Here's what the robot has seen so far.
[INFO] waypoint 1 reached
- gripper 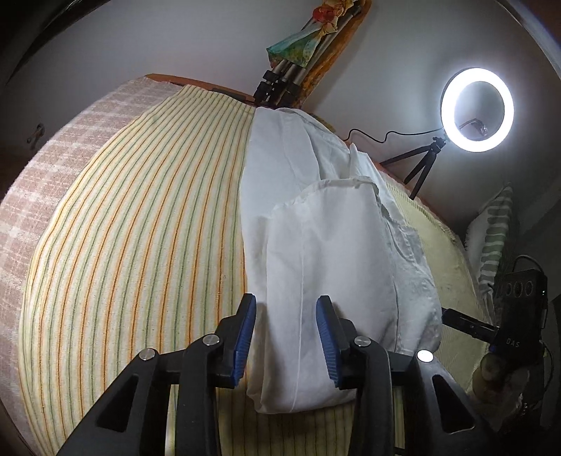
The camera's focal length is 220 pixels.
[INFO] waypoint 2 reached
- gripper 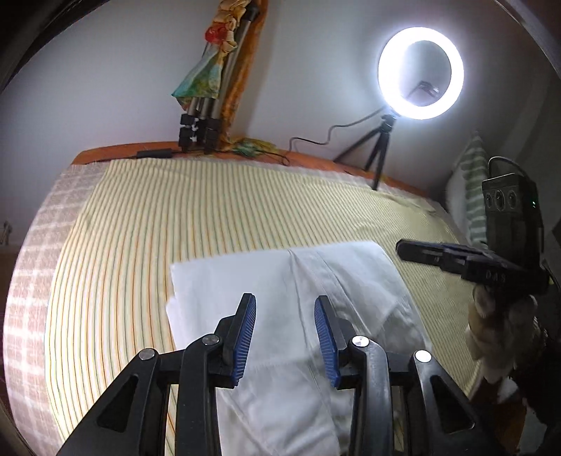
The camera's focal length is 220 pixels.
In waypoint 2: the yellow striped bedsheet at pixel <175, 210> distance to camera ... 10 inches
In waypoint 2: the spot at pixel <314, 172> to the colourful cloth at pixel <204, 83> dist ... 11 inches
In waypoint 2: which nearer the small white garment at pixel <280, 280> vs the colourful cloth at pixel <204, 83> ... the small white garment
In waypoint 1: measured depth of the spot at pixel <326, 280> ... 5 inches
